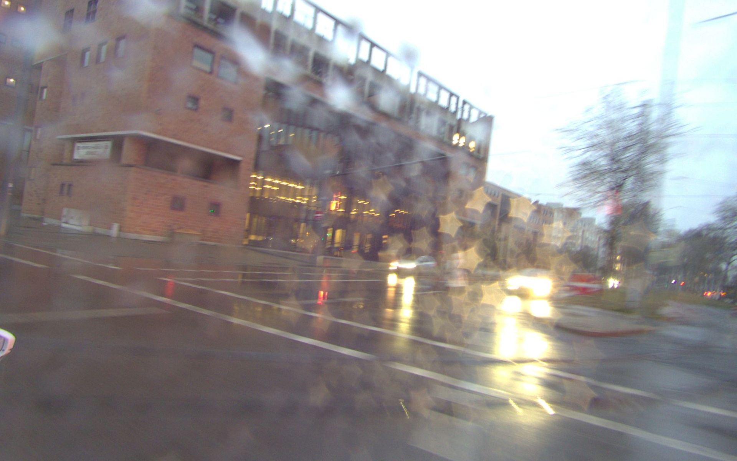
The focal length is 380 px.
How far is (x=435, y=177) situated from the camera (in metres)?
40.3

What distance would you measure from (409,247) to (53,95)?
33225 mm

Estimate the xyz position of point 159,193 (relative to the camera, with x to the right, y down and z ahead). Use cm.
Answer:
(-1371, -296, 2461)

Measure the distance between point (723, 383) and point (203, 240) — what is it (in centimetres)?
2703

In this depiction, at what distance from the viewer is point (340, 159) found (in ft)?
104

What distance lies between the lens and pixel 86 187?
87.7ft

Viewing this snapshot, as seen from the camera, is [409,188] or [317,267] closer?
[317,267]

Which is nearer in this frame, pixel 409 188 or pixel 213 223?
pixel 213 223

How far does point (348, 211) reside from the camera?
32395 millimetres

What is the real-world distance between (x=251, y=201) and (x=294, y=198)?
3.33m

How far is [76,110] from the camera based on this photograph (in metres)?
28.5

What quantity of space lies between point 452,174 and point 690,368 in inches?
1553

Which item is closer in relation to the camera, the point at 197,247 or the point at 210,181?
the point at 197,247

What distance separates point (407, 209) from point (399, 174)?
3248 millimetres

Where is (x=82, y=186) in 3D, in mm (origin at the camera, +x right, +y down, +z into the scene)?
(-20489, -3695, 26967)

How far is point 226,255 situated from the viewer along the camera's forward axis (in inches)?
891

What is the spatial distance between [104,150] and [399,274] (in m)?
21.9

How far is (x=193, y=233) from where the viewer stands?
24.9 metres

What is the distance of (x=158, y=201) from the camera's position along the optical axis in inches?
970

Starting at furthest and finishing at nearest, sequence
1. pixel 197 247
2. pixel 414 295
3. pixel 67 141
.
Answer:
pixel 67 141 > pixel 197 247 > pixel 414 295

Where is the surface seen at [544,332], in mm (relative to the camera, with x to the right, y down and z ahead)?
(4633, 2340, 10083)

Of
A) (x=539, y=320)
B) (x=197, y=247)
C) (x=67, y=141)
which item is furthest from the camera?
(x=67, y=141)

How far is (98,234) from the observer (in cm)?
2524
